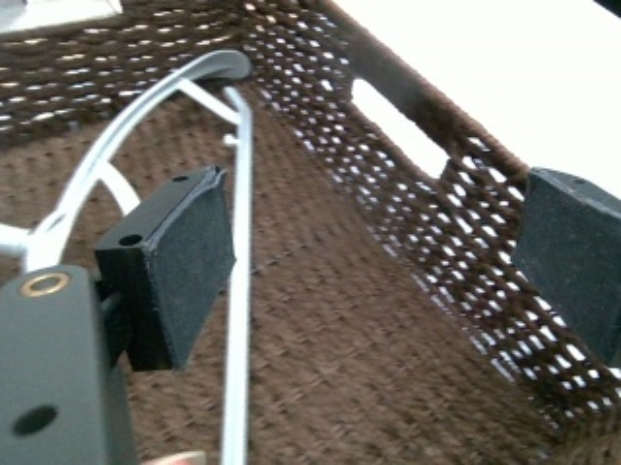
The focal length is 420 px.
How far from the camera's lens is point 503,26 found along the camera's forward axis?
1.628ft

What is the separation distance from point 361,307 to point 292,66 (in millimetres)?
178

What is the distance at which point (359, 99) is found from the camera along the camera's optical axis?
0.263 m

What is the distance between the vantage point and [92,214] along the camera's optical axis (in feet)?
0.914

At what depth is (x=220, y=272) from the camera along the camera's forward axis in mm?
107

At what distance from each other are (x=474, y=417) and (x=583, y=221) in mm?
183

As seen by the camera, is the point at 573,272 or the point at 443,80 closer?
the point at 573,272

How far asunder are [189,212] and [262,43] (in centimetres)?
27.7

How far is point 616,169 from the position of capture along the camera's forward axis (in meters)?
0.372

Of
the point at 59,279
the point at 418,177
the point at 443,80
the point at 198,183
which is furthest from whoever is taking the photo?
the point at 443,80

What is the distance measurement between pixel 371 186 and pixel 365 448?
0.159 meters

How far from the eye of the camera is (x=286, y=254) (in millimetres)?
277

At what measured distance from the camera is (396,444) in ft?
0.715

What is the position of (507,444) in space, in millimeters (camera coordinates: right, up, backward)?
(109, -118, -223)

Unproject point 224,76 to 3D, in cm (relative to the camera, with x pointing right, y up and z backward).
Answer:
(-7.1, 13.1, -36.1)

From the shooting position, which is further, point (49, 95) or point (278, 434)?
point (49, 95)

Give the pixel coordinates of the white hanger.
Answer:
[235,291]

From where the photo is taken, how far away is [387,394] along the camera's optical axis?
0.233 metres
